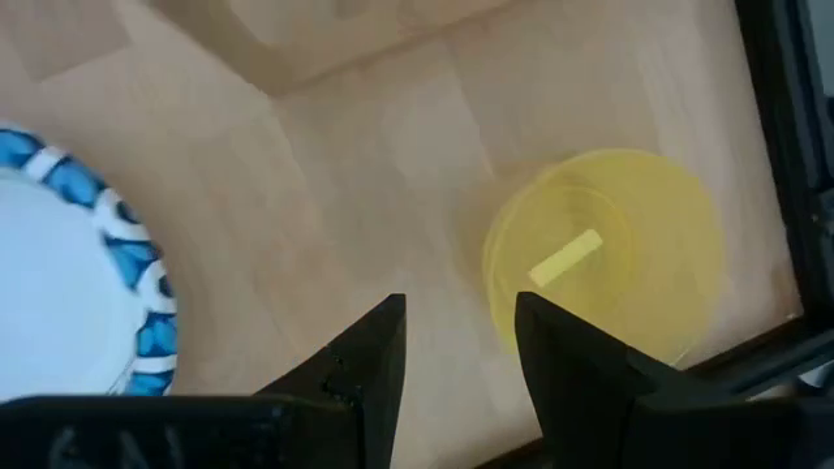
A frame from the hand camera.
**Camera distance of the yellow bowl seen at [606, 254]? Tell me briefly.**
9.1 inches, roughly.

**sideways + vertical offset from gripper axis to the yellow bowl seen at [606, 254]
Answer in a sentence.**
The gripper should go 3.6 inches right and 1.3 inches down.

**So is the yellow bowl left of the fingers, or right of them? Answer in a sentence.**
I'd say right.

